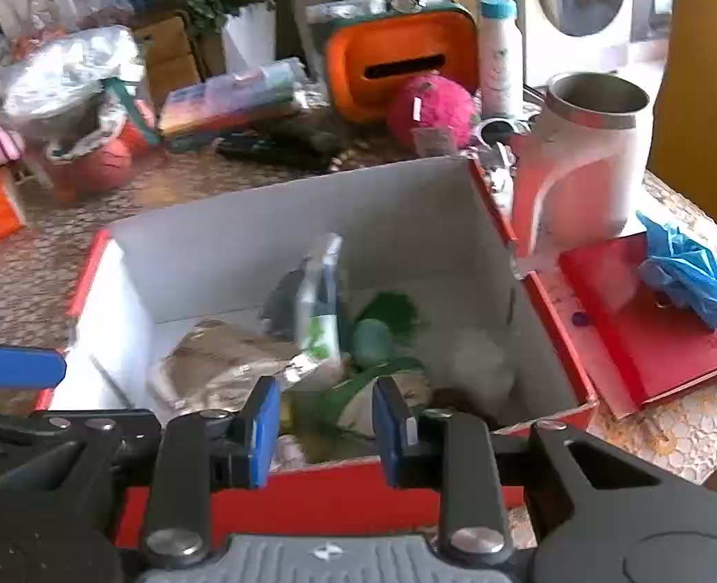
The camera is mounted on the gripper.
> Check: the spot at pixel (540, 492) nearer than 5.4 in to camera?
Yes.
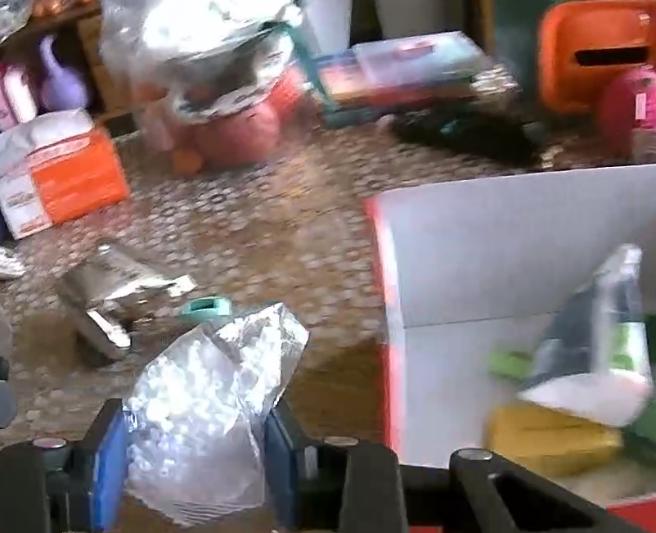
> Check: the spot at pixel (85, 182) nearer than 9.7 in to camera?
No.
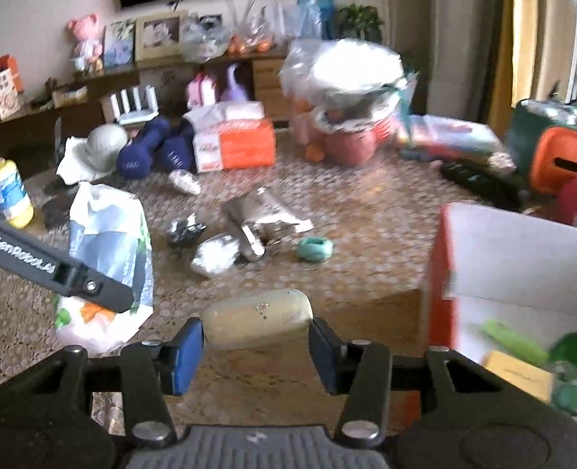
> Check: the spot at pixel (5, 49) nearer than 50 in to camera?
No.
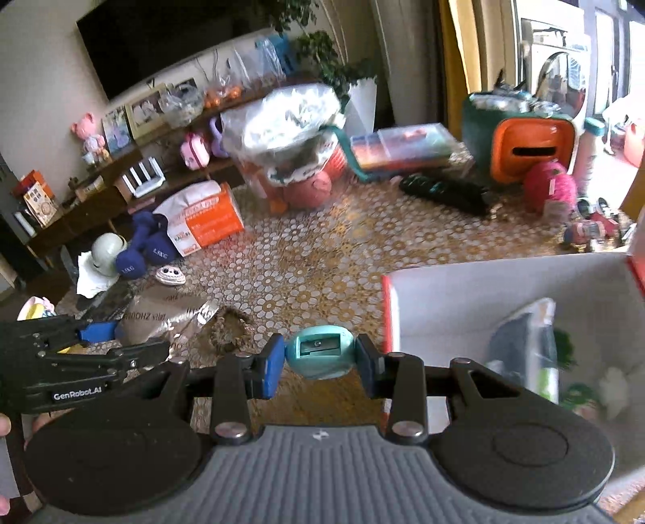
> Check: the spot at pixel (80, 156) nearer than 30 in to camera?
No.
